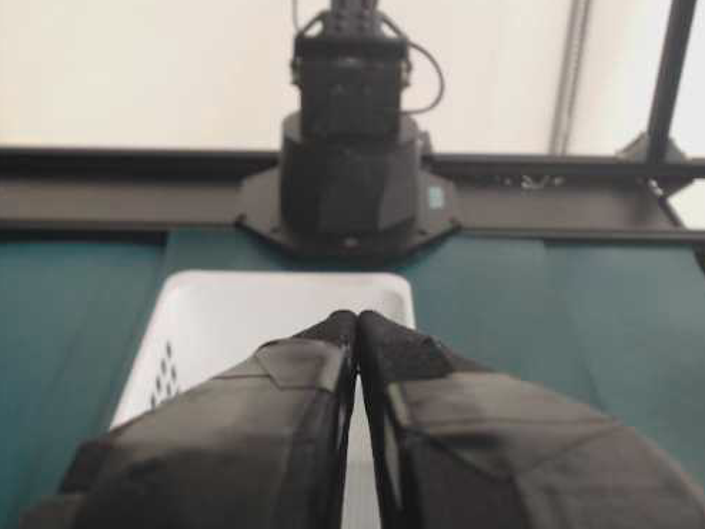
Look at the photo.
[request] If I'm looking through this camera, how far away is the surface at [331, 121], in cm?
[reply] Depth: 73 centimetres.
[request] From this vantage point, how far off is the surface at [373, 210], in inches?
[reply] Close to 31 inches.
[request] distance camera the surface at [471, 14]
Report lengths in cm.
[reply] About 136 centimetres.
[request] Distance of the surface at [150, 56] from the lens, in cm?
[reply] It's about 139 centimetres away.
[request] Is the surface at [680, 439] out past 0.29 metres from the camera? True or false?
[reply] True
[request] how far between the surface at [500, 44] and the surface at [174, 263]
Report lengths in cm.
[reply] Just about 77 centimetres.
